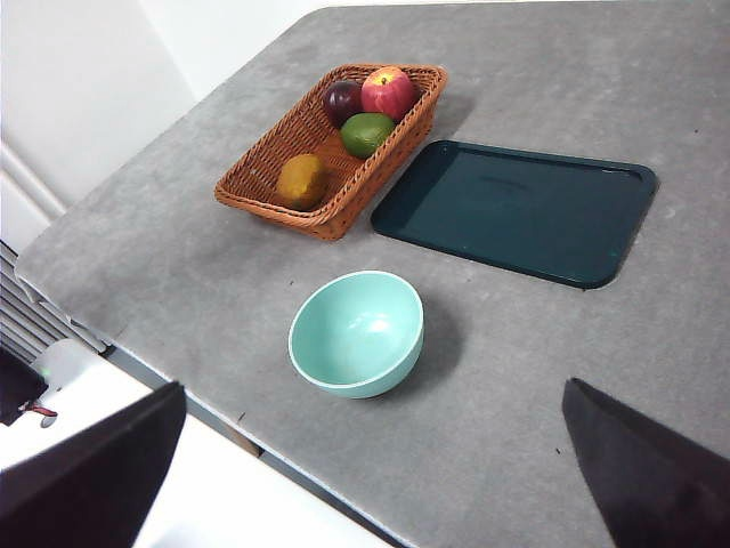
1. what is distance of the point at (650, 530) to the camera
9.0 cm
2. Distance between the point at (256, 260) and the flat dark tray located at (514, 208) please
30.2 cm
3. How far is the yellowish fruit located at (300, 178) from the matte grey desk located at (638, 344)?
39.1 cm
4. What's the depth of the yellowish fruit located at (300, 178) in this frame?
60.4 cm
